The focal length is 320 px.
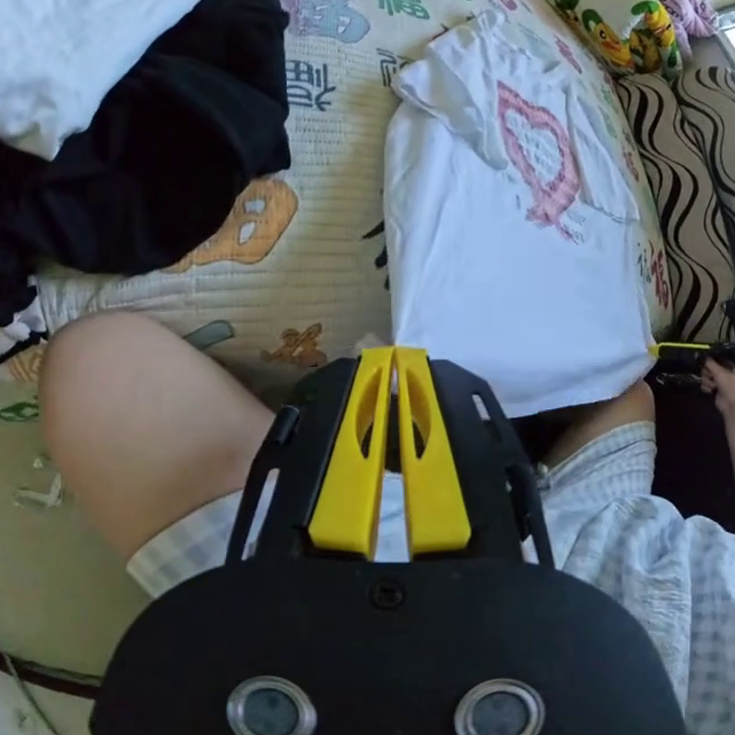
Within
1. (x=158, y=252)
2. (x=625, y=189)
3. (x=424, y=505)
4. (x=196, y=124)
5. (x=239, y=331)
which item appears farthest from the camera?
(x=625, y=189)

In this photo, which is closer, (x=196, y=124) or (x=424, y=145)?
(x=196, y=124)

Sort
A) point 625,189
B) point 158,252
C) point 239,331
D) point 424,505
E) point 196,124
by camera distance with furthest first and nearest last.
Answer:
point 625,189
point 239,331
point 158,252
point 196,124
point 424,505

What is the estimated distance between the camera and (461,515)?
0.065 metres

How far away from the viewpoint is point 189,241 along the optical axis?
208 mm

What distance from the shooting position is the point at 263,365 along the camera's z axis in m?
0.268

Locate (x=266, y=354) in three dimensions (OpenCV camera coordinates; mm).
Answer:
(-85, -10, 264)

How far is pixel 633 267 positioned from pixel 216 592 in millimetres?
806

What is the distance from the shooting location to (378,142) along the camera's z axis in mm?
281

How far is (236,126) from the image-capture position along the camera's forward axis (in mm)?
163

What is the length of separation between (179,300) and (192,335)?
0.029 metres

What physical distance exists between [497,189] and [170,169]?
13.98 inches

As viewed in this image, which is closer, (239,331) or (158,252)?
(158,252)

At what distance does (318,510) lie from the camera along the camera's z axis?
6.9 cm

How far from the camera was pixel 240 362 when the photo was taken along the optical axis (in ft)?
0.855

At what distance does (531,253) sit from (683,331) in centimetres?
76.7

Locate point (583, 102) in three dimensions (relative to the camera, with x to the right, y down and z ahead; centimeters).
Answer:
(48.8, -60.8, 47.1)

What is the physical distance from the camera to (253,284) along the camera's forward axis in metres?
0.244

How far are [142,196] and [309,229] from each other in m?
0.137

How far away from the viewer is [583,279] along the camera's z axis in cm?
42.2

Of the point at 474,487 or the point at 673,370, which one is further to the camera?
the point at 673,370

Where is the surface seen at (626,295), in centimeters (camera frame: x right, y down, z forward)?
(50.9, -13.5, 49.3)

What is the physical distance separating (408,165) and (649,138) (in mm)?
1030
